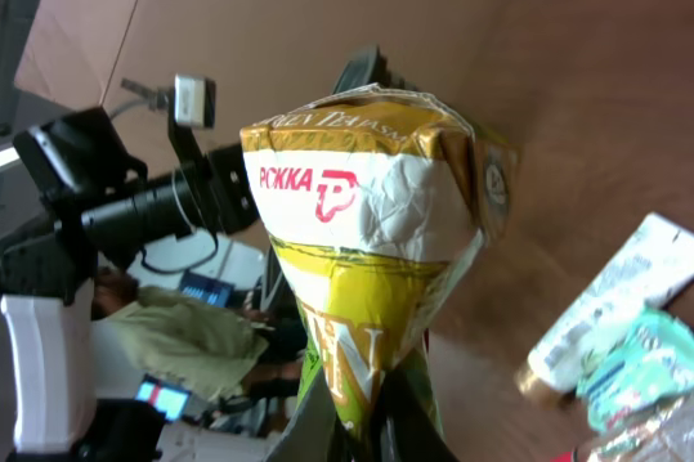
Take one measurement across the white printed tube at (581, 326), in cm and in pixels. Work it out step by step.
Actual span ~ 21.4 cm
Edges: (518, 384), (689, 231)
Span in the image = sqrt((689 - 518)**2 + (384 - 231)**2) = 229 px
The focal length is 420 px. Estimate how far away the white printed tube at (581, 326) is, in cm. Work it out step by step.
Depth = focal length * actual span / span in the image = 420 * 21.4 / 229 = 39.2 cm
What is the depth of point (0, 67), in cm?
289.3
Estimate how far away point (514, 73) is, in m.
0.759
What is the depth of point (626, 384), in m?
0.345
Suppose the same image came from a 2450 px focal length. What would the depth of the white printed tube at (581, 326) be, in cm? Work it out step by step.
Depth = focal length * actual span / span in the image = 2450 * 21.4 / 229 = 229.0 cm
